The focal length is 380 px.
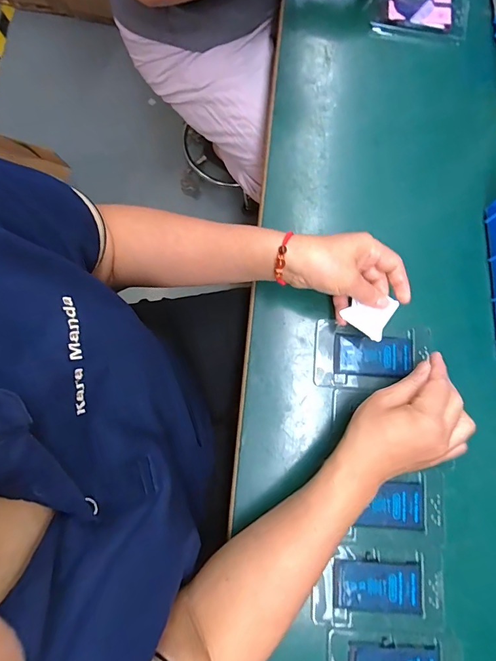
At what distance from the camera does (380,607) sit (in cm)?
39.0

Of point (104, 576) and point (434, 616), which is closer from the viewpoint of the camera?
point (104, 576)

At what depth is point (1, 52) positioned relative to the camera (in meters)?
1.369

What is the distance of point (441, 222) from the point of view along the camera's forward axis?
0.448 metres

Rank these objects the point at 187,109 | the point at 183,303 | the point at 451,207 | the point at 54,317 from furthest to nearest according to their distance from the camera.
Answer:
the point at 187,109 → the point at 183,303 → the point at 451,207 → the point at 54,317

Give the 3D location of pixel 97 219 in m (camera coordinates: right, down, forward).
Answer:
(-0.134, -0.101, 0.345)

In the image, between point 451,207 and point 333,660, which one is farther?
point 451,207

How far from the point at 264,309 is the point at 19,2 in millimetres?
1645

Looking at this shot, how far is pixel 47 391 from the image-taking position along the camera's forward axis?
222mm

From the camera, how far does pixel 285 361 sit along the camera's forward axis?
0.432 m

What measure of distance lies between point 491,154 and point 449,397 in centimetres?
33.6

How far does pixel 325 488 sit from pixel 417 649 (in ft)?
0.661

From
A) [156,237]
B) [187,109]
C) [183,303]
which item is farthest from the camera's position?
[187,109]

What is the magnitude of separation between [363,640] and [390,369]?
26.3 centimetres

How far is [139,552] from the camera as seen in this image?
26.3cm

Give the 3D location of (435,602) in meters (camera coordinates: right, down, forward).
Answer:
(0.185, 0.264, 0.384)

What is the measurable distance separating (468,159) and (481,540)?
17.31 inches

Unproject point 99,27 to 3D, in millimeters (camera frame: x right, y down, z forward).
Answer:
(-531, -1093, 1330)

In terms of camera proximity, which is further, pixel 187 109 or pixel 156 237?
pixel 187 109

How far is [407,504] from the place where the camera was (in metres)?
0.397

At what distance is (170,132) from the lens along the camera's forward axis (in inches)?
50.74

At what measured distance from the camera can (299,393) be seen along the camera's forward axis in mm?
426

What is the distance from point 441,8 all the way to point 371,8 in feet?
0.307
